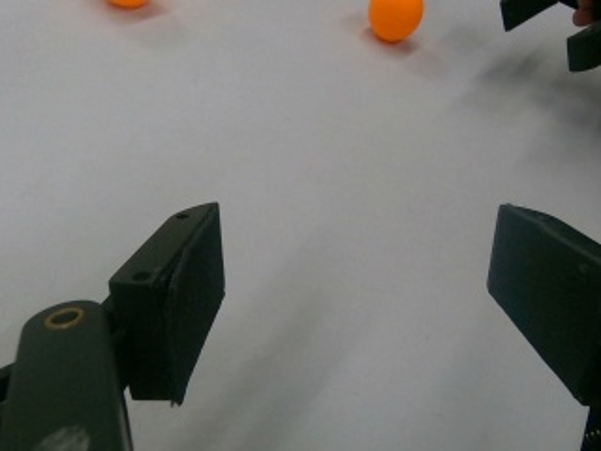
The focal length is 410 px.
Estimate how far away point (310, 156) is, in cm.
21.9
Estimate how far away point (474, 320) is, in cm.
18.1
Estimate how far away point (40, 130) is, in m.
0.192
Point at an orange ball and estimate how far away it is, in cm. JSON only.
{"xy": [393, 25], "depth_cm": 28.9}
